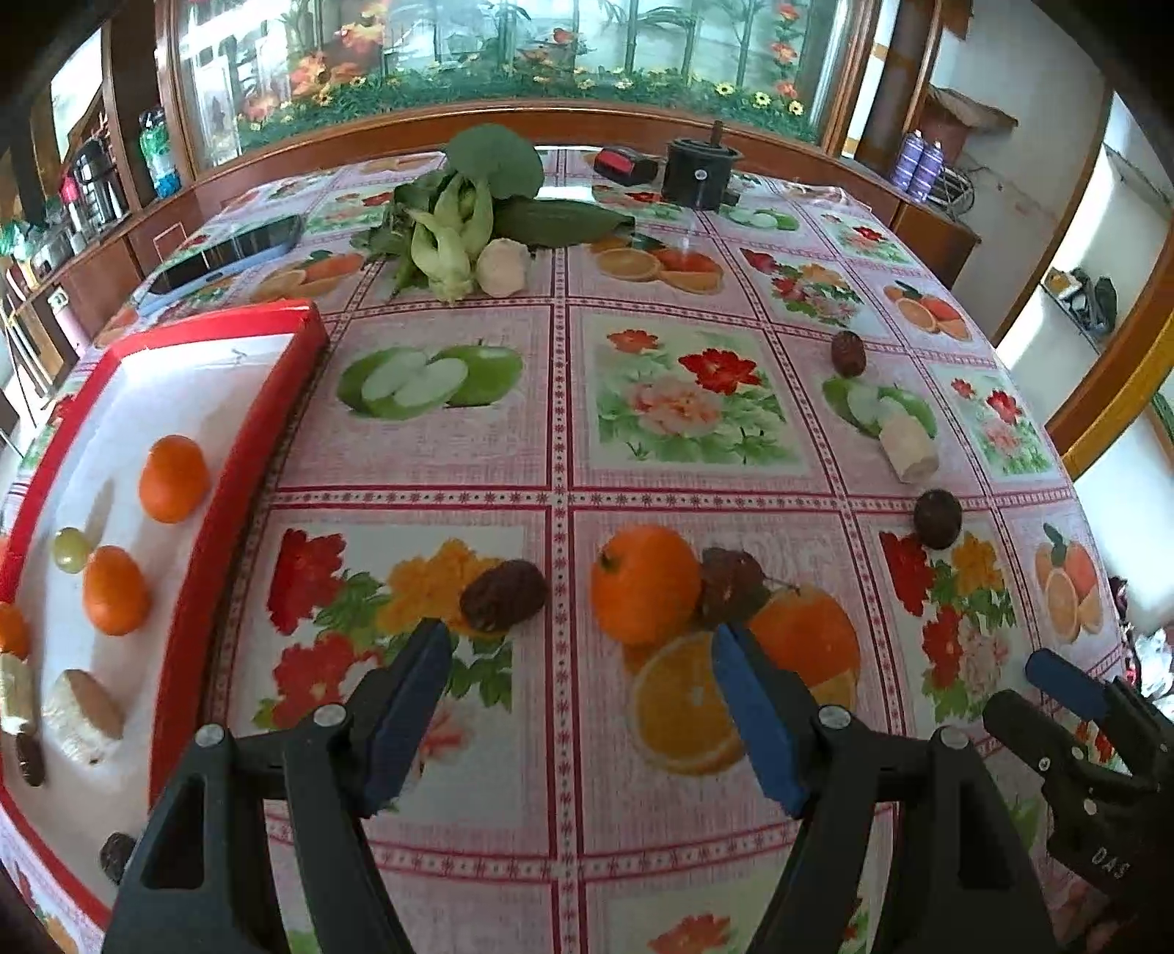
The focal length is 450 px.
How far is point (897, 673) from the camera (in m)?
0.13
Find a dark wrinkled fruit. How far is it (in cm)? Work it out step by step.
Position in the image: (507, 594)
Endpoints: (465, 617), (542, 576)
Size in the image = √((542 - 465)² + (617 - 576)²) = 87 px
True size ≈ 2.6 cm
Distance from the camera = focal length · true size / size in the image = 450 · 2.6 / 87 = 13.4 cm
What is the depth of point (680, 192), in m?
0.32
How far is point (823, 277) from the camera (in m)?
0.28
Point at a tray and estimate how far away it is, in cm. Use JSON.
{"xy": [221, 379], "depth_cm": 18.3}
